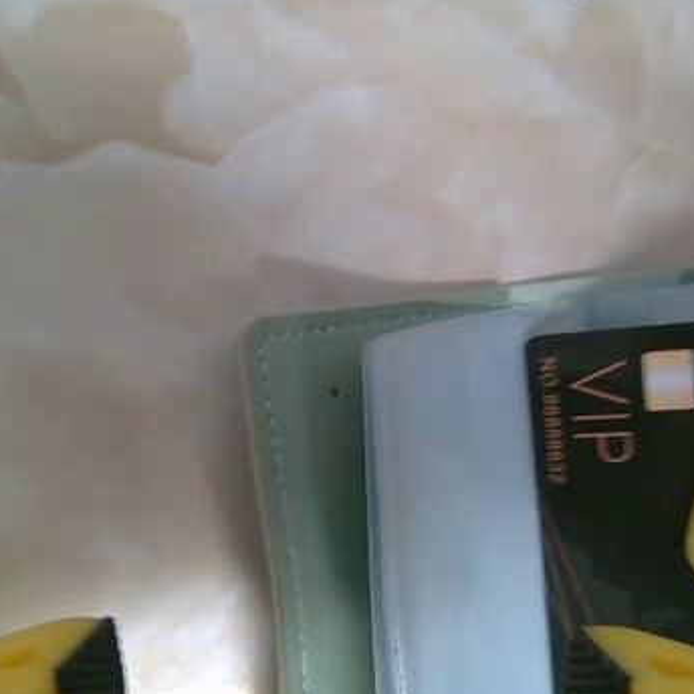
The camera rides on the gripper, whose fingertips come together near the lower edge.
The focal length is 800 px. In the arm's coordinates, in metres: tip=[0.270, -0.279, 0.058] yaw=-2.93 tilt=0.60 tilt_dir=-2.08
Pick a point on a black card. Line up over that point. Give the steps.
Black card: pixel (674, 467)
Going straight down, the gripper lands at: (228, 563)
Error right in the picture: about 0.076 m
Error up in the picture: about 0.016 m
Picture right, in the arm's axes = (cos(yaw), sin(yaw)) = (cos(-2.93), sin(-2.93)) = (-0.978, -0.210)
Picture up, in the arm's axes = (-sin(yaw), cos(yaw)) = (0.210, -0.978)
Move = error right * picture right + error up * picture up = 0.076 * (-0.978, -0.210) + 0.016 * (0.210, -0.978) = (-0.071, -0.032) m
New position = tip + move = (0.270, -0.279) + (-0.071, -0.032) = (0.199, -0.311) m
Distance to move = sqrt((-0.071)^2 + (-0.032)^2) = 0.078 m
Lined up before moving (within 0.02 m)? 0.078 >= 0.02, so no
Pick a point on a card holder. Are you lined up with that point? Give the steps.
Card holder: pixel (301, 588)
Going straight down, the gripper lands at: (228, 563)
Error right in the picture: about 0.013 m
Error up in the picture: about -0.006 m
Picture right, in the arm's axes = (cos(yaw), sin(yaw)) = (cos(-2.93), sin(-2.93)) = (-0.978, -0.210)
Picture up, in the arm's axes = (-sin(yaw), cos(yaw)) = (0.210, -0.978)
Move = error right * picture right + error up * picture up = 0.013 * (-0.978, -0.210) + (-0.006) * (0.210, -0.978) = (-0.014, 0.003) m
New position = tip + move = (0.270, -0.279) + (-0.014, 0.003) = (0.256, -0.276) m
Distance to move = sqrt((-0.014)^2 + 0.003^2) = 0.014 m
Lined up (within 0.02 m)? 0.014 < 0.02, so yes
